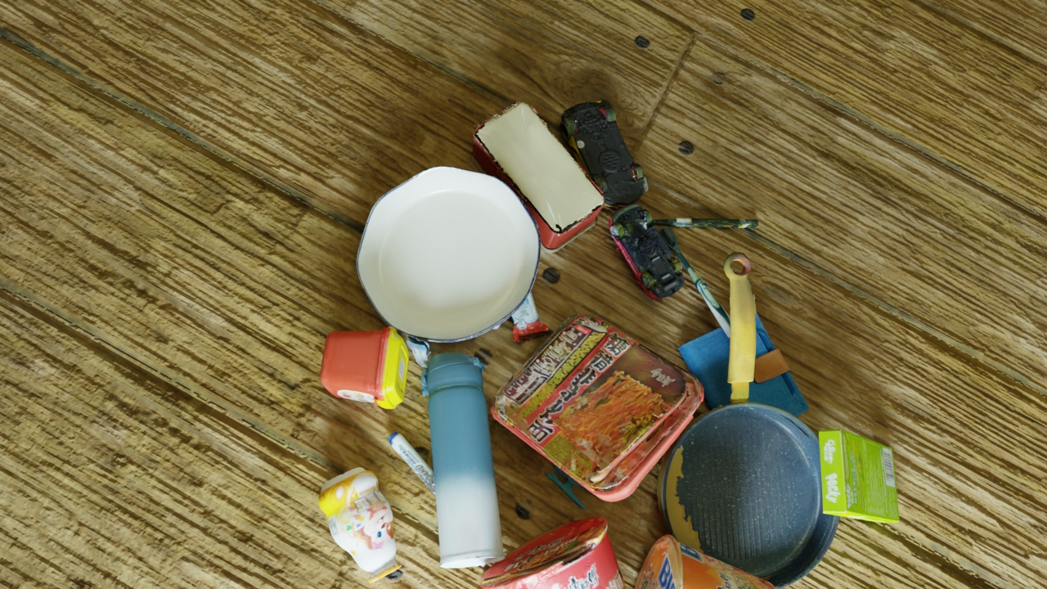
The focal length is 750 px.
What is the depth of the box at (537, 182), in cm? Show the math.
Edge pixels: (491, 117), (582, 232)
True size parallel to the image plane ≈ 17.7 cm
Apparent size = √((582 - 491)² + (232 - 117)²) = 147 px
Distance = focal length · true size / apparent size = 750 · 17.7 / 147 = 90.3 cm
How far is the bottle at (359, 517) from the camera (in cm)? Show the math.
Edge pixels: (339, 474), (385, 576)
True size parallel to the image plane ≈ 11.3 cm
Apparent size = √((385 - 339)² + (576 - 474)²) = 112 px
Distance = focal length · true size / apparent size = 750 · 11.3 / 112 = 75.7 cm
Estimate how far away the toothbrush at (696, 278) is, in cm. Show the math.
Edge pixels: (664, 227), (730, 331)
True size parallel to the image plane ≈ 14.7 cm
Apparent size = √((730 - 664)² + (331 - 227)²) = 123 px
Distance = focal length · true size / apparent size = 750 · 14.7 / 123 = 89.6 cm
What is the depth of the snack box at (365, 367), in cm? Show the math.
Edge pixels: (321, 366), (408, 366)
True size parallel to the image plane ≈ 9.2 cm
Apparent size = 408 - 321 = 87 px
Distance = focal length · true size / apparent size = 750 · 9.2 / 87 = 79.3 cm
